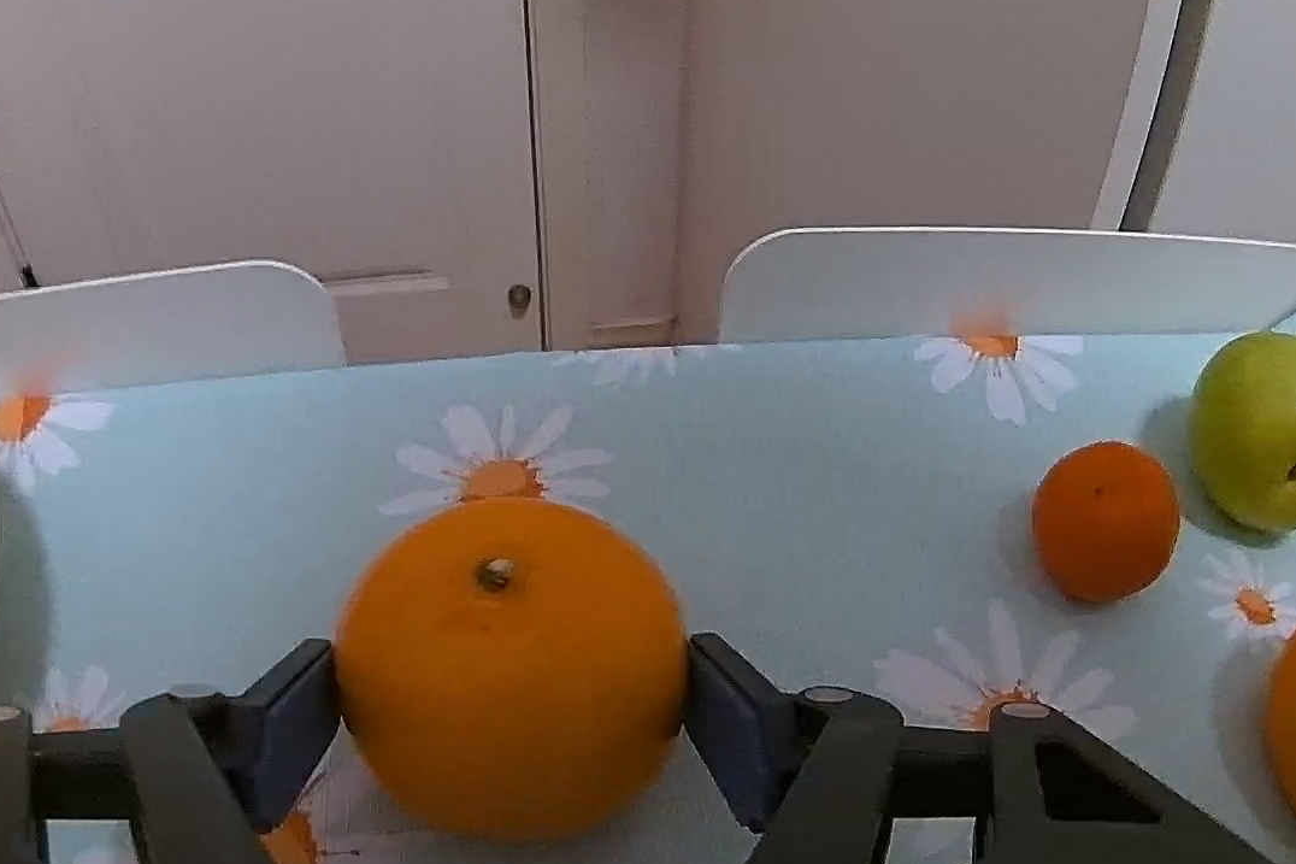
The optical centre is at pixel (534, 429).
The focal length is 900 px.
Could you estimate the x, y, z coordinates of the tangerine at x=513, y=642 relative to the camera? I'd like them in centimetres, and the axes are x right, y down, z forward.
(0.0, 2.7, 12.5)
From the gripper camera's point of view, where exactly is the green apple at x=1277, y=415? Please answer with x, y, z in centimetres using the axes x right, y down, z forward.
(19.2, -1.0, 16.5)
